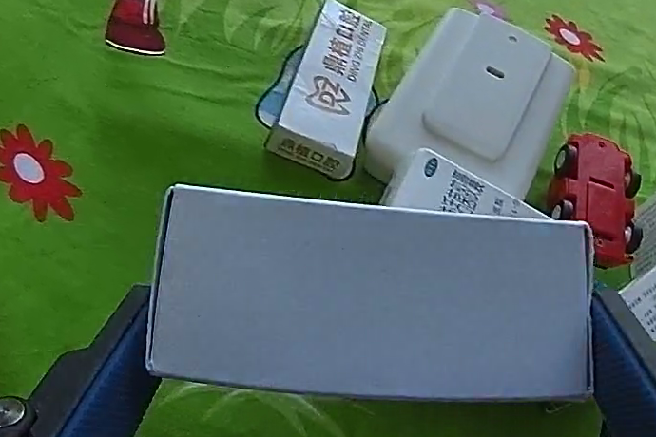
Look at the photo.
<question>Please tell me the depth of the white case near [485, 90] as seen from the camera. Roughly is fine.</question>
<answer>Estimated at 0.22 metres.</answer>
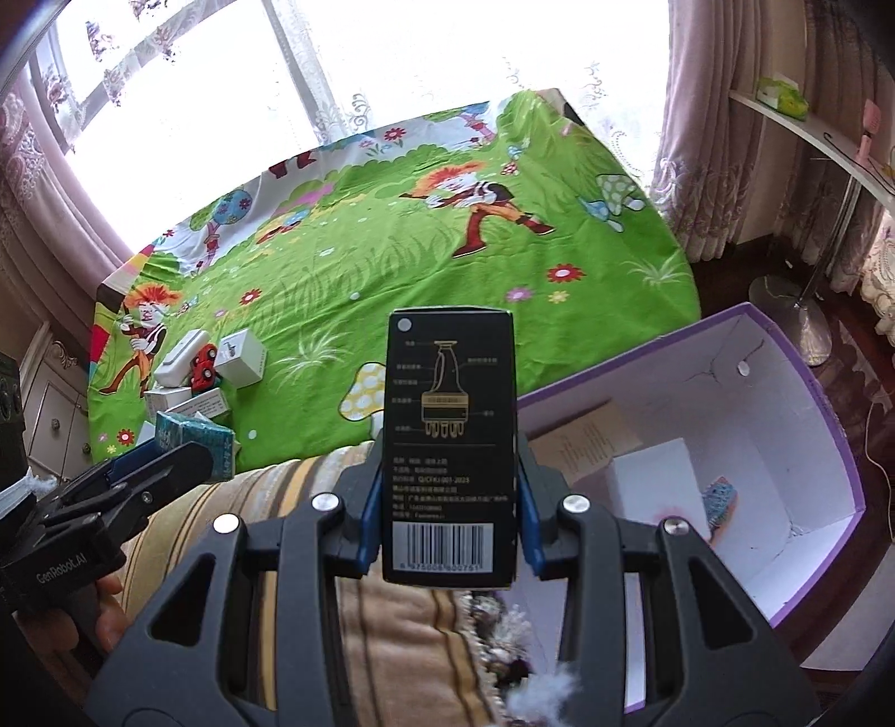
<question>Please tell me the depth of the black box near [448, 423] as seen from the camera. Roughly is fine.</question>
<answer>Estimated at 0.09 metres.</answer>
